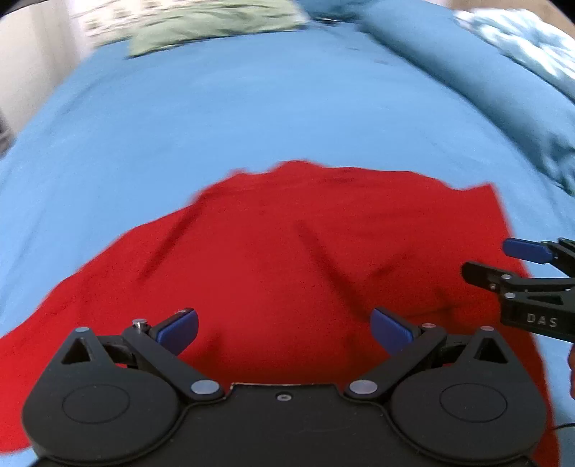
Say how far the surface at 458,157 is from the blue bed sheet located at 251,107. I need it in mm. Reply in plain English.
~348 millimetres
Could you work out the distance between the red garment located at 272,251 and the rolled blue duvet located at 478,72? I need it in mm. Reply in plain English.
It's about 619 millimetres.
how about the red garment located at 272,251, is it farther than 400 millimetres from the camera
No.
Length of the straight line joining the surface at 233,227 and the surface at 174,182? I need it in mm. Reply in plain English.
That's roughly 109 millimetres.
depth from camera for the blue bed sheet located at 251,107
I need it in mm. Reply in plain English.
Around 389 millimetres.
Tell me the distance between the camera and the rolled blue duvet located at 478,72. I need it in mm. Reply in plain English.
It's roughly 384 millimetres from the lens.
